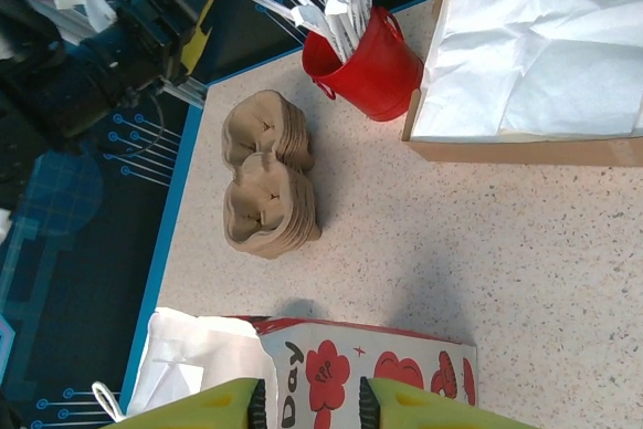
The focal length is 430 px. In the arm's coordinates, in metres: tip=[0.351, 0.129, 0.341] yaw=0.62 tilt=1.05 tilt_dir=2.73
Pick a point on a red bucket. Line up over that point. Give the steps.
Red bucket: pixel (378, 79)
Spot straight below the gripper: (605, 403)
Error right in the image ~ -0.125 m
Error up in the image ~ 0.331 m
Image right, in the arm's axes = (cos(yaw), sin(yaw)) = (cos(0.62), sin(0.62)) = (0.814, 0.581)
Image up, in the arm's axes = (-sin(yaw), cos(yaw)) = (-0.581, 0.814)
Move = error right * image right + error up * image up = -0.125 * (0.814, 0.581) + 0.331 * (-0.581, 0.814) = (-0.294, 0.197) m
Goal = tip + move = (0.351, 0.129) + (-0.294, 0.197) = (0.057, 0.326) m
Distance to move = sqrt((-0.294)**2 + 0.197**2) = 0.354 m
Lined up to begin with (within 0.02 m)? 0.354 >= 0.02, so no
